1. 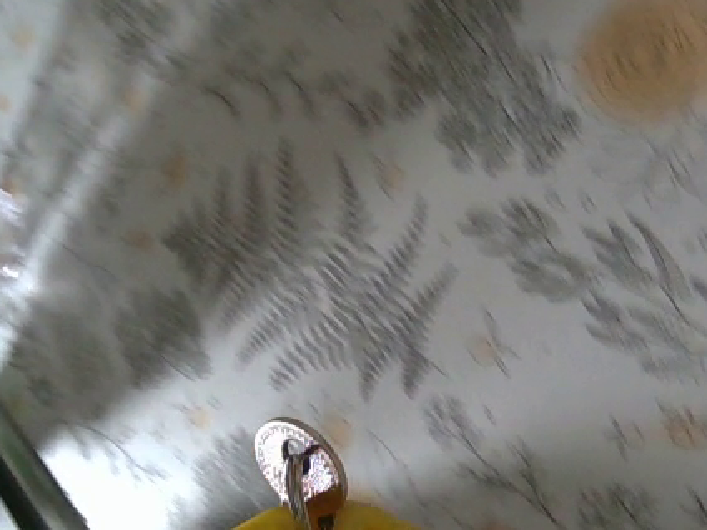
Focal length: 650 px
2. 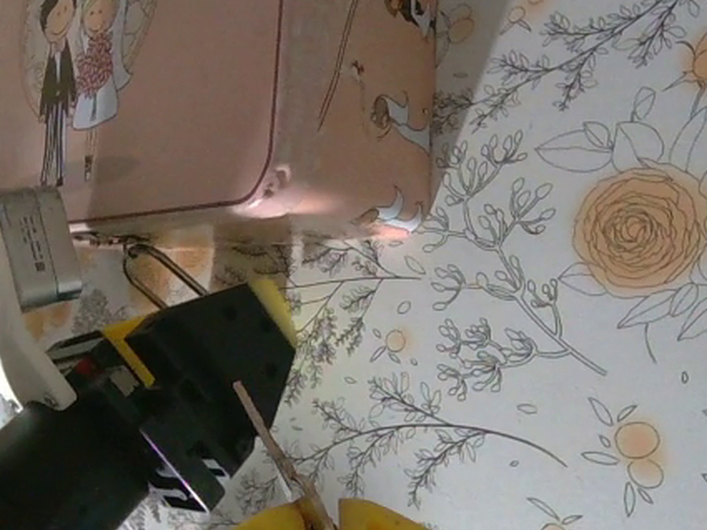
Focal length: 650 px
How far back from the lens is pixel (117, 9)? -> 255 millimetres.
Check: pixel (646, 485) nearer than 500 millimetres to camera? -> Yes.
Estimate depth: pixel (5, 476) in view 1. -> 380 millimetres.
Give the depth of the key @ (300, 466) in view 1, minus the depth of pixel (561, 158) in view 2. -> -140 millimetres.
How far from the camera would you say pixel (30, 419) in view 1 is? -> 378 millimetres.
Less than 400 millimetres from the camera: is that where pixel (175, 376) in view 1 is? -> Yes.
